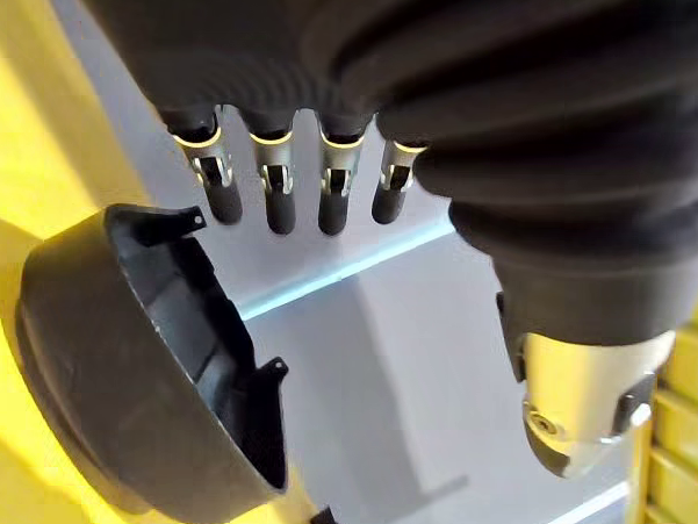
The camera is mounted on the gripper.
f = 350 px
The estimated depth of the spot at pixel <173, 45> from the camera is 6.9 cm.
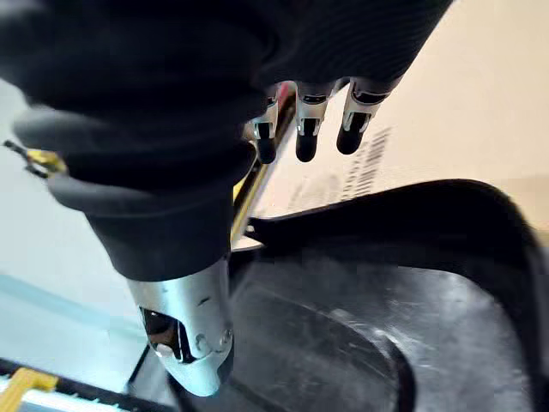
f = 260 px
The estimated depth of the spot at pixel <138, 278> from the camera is 6.2 cm.
